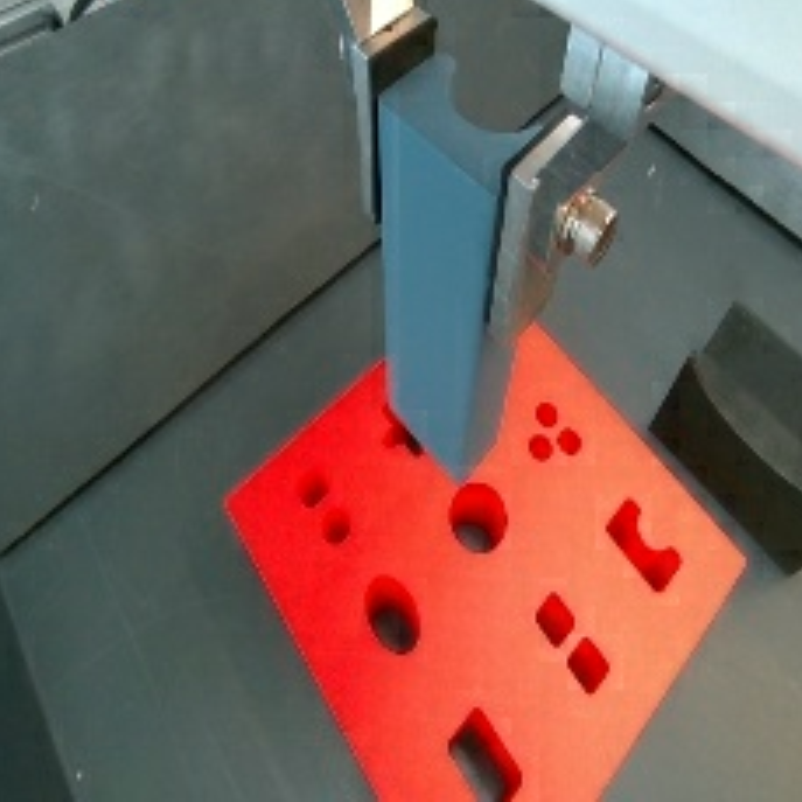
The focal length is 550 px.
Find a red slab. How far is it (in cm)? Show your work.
Pixel: (544, 653)
Opposite edges: (338, 712), (643, 444)
Apparent size = sqrt((643 - 338)^2 + (712 - 444)^2) = 406 px
True size ≈ 22.5 cm
Distance from the camera = focal length * true size / apparent size = 550 * 22.5 / 406 = 30.5 cm
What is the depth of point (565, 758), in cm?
27.9
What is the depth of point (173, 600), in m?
0.357
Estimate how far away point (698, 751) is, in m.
0.325
